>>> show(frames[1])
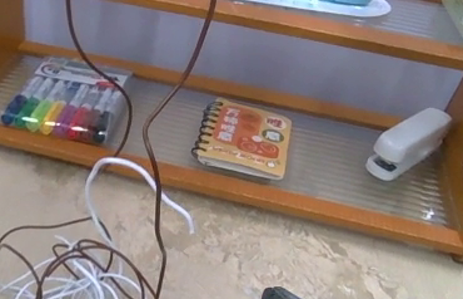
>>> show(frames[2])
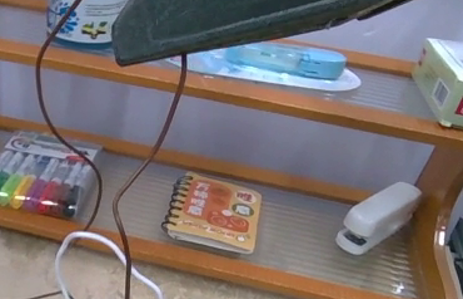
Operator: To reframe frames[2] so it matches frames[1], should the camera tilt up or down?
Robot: down
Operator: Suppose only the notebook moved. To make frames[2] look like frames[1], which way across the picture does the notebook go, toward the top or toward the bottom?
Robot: toward the top
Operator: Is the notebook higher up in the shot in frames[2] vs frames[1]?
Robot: no
